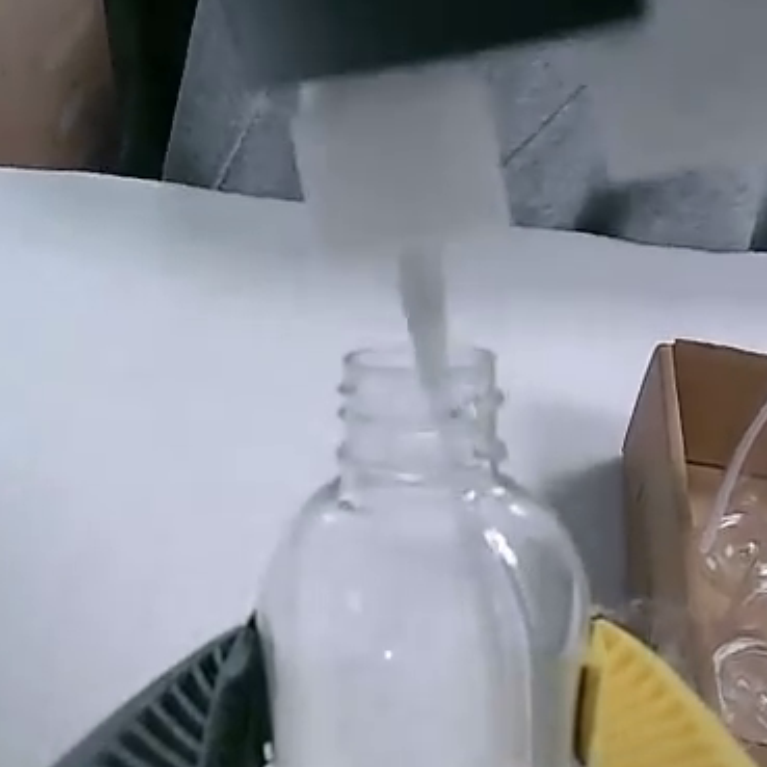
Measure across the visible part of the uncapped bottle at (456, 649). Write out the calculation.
Actual size ≈ 3.9 cm
Edges: (267, 649), (578, 649)
Size in pixels = 578 - 267 = 311 px
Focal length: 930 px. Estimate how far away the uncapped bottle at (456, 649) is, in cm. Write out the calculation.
Distance from the camera = focal length * actual size / size in pixels = 930 * 3.9 / 311 = 11.7 cm
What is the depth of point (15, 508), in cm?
30.7
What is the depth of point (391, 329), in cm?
39.4
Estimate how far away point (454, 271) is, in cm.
43.2
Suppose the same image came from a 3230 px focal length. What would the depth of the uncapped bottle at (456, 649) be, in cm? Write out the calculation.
Distance from the camera = focal length * actual size / size in pixels = 3230 * 3.9 / 311 = 40.5 cm
